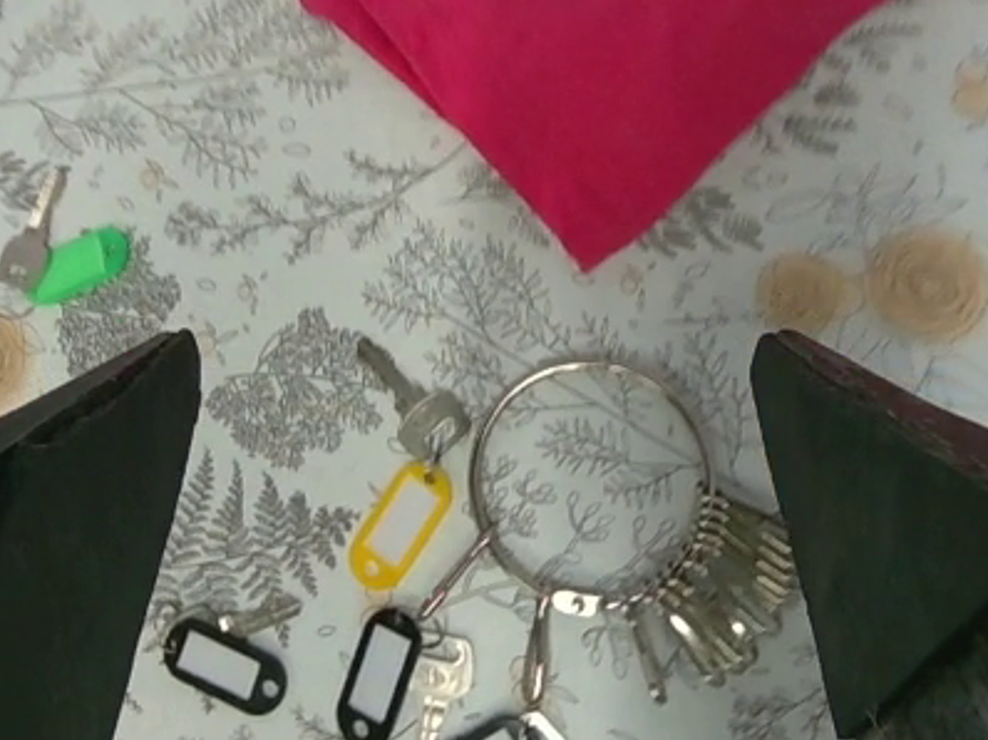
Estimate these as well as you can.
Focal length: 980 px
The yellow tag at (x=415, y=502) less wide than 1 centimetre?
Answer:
No.
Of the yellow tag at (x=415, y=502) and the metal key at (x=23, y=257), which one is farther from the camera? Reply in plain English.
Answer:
Comparing the yellow tag at (x=415, y=502) and the metal key at (x=23, y=257), the more distant object is the metal key.
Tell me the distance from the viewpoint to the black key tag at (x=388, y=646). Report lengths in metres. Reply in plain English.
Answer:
In this image, the depth of the black key tag at (x=388, y=646) is roughly 0.335 metres.
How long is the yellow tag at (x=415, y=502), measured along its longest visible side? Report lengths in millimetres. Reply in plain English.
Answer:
At full length, the yellow tag at (x=415, y=502) measures close to 49 millimetres.
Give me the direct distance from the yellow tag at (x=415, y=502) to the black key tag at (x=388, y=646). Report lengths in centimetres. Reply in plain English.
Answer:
Measured point to point, the yellow tag at (x=415, y=502) and the black key tag at (x=388, y=646) are 5.0 centimetres apart.
